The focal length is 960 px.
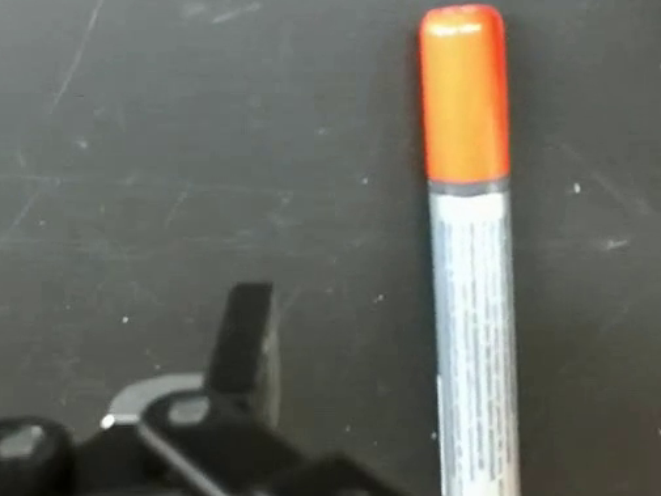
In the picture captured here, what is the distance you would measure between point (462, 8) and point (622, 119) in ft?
0.16

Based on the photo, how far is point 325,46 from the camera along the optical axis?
0.21 m

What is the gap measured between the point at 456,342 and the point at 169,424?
117 millimetres

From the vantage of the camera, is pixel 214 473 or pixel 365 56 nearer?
pixel 214 473

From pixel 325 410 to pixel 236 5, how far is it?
0.10 metres

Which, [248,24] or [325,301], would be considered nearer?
[248,24]

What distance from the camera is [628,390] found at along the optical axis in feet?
0.79

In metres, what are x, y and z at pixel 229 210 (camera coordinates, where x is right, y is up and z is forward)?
(-0.023, 0.009, 0.225)

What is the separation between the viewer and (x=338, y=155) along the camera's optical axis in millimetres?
221

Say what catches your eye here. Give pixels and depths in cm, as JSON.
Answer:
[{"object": "smooth round barrel", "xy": [478, 357], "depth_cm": 22.0}, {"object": "marker", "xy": [473, 267], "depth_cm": 21.3}]

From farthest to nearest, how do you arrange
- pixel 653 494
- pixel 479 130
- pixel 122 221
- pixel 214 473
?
1. pixel 653 494
2. pixel 122 221
3. pixel 479 130
4. pixel 214 473

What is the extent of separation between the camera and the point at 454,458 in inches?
9.01

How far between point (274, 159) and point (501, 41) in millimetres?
58

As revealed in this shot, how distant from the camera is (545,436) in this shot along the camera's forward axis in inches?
9.66

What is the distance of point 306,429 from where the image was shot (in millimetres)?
243

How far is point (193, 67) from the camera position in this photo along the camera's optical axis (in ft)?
0.70

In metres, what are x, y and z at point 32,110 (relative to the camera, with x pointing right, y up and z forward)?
(-0.067, 0.031, 0.217)

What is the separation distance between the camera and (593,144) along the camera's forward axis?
22.2 cm
